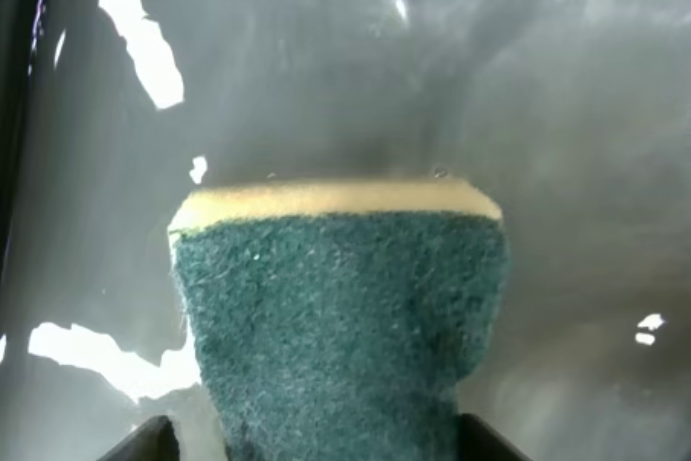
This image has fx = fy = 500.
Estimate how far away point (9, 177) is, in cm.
9.9
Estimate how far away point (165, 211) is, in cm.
10.4
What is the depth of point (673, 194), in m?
0.103
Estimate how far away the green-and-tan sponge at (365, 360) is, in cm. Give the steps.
True size ≈ 4.7 cm
Endpoints: (200, 363), (478, 359)
Apparent size = √((478 − 200)² + (363 − 359)²) = 278 px
Depth = focal length × true size / apparent size = 500 × 4.7 / 278 = 8.5 cm
